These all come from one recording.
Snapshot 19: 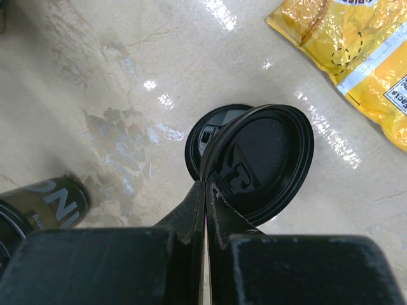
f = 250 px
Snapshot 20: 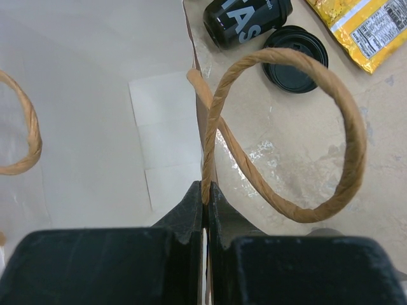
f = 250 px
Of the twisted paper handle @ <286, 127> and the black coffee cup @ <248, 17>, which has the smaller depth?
The black coffee cup, I think.
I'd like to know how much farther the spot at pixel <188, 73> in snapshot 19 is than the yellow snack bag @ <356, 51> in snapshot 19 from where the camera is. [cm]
Around 5.7 cm, I think.
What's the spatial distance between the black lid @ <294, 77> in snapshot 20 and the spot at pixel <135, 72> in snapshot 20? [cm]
24.2 cm or so.
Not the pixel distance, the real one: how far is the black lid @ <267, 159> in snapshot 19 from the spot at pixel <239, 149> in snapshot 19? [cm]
Best guess: 2.4 cm.
